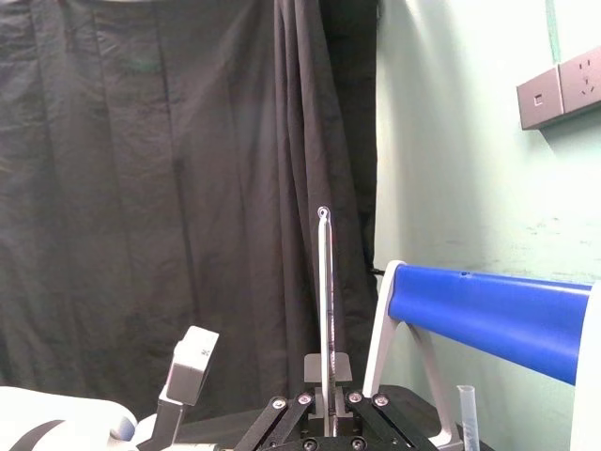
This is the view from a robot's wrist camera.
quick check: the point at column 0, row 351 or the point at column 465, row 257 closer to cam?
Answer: Looks like the point at column 465, row 257.
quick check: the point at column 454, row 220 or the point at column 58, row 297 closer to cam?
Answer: Looks like the point at column 454, row 220.
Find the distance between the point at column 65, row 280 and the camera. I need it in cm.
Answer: Roughly 114.1 cm from the viewpoint.
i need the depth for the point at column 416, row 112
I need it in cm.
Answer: The point at column 416, row 112 sits about 107.7 cm away.
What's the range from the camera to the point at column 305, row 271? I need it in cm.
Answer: It's 102.2 cm away.
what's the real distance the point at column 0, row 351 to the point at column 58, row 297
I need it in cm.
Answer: roughly 24.0 cm
